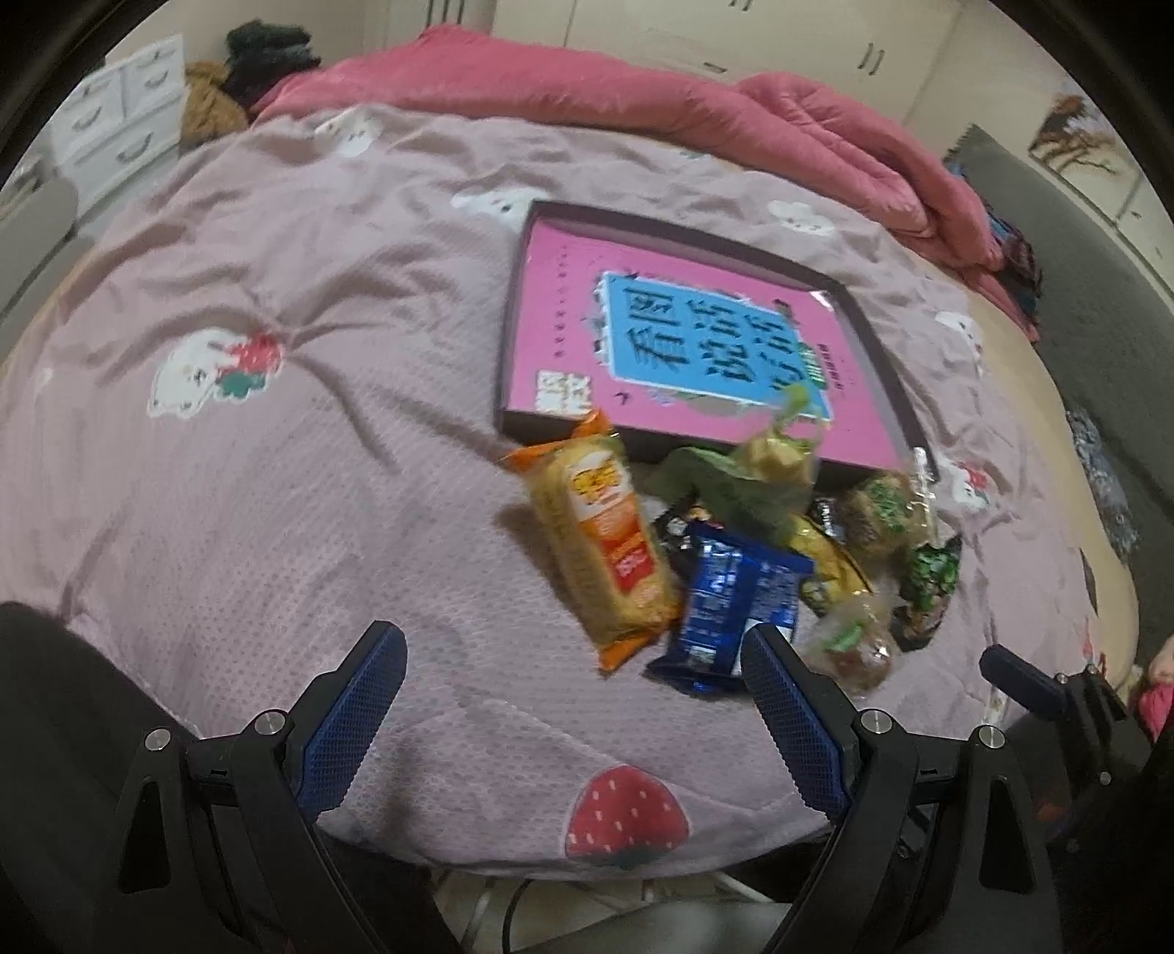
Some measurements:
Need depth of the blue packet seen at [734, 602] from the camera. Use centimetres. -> 17.7
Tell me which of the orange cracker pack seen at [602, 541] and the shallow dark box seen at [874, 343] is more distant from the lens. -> shallow dark box
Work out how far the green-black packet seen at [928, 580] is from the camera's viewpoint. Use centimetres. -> 19.3
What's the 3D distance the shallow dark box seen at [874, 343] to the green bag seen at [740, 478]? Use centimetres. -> 25.3
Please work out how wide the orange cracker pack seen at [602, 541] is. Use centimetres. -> 4.3
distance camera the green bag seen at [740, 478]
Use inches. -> 7.8
